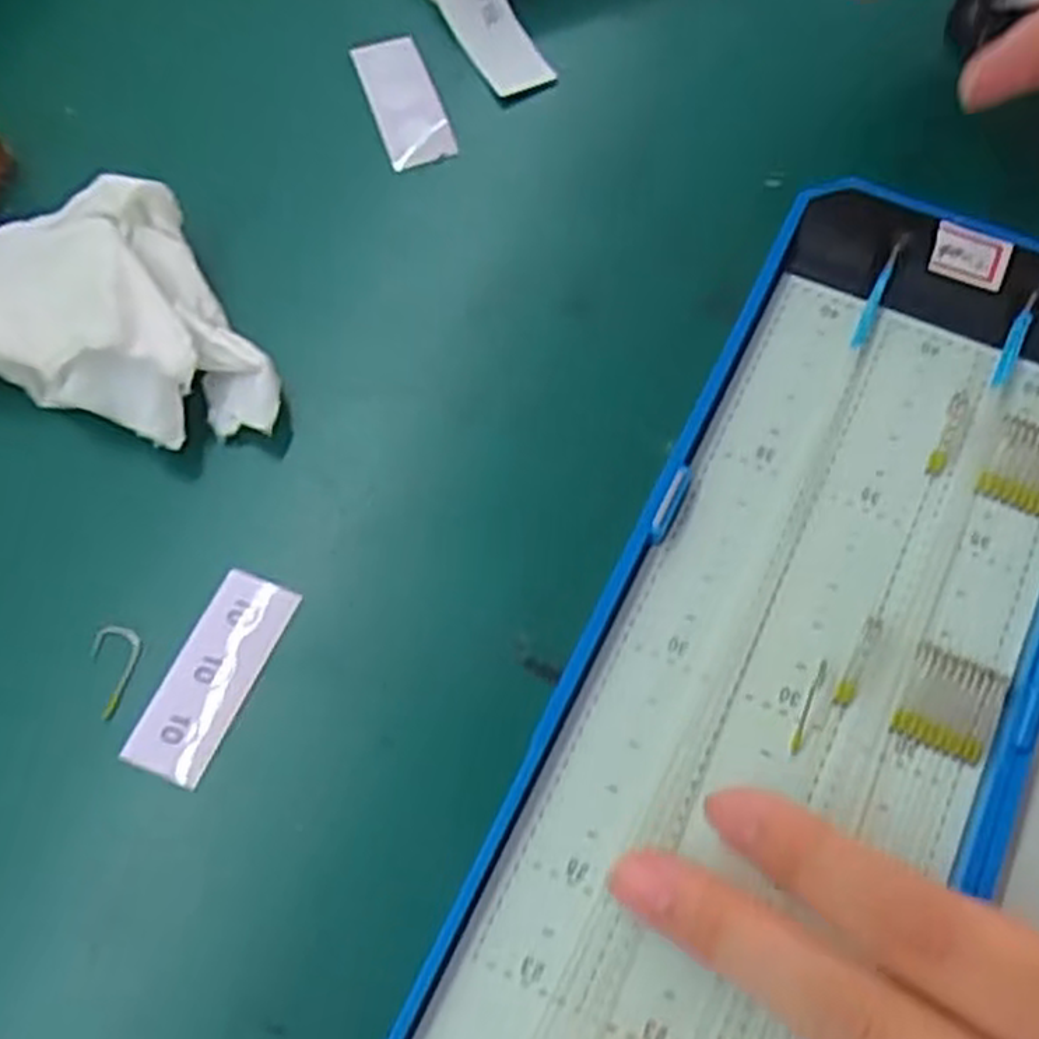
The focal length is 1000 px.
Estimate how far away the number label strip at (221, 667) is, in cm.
21.7
